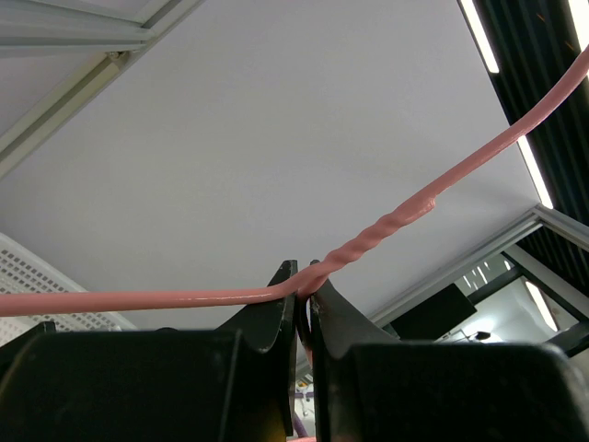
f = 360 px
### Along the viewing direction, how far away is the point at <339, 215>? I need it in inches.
about 28.7 in

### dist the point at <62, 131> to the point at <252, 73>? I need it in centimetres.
about 32.1 cm

